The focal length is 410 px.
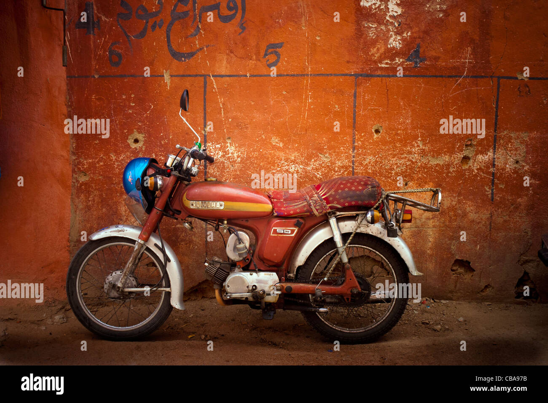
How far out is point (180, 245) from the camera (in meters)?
4.05

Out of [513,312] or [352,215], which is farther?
[513,312]

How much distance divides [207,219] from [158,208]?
38 centimetres

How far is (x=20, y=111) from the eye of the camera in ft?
13.0

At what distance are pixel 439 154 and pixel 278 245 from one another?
1.97 m

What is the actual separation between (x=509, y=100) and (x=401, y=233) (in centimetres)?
188

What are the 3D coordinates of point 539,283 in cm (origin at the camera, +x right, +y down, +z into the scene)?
(259, 80, 402)

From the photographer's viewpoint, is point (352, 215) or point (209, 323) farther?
point (209, 323)

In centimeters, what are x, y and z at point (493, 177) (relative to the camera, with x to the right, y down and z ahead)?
(212, -23, 398)

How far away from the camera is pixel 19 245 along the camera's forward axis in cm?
396

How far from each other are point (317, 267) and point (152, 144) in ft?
6.63

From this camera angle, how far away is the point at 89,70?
3.98 metres

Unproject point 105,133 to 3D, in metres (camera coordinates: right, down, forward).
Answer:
(-1.64, -0.66, 4.02)

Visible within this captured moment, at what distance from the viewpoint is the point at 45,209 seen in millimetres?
4012

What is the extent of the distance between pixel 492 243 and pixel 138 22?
402cm

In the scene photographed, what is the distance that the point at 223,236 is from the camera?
12.7 ft

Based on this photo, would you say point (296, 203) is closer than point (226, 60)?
Yes

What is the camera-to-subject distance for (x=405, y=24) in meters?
3.89

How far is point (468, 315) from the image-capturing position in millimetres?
3844

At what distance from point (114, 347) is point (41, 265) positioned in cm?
146

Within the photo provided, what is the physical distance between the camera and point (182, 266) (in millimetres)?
4074
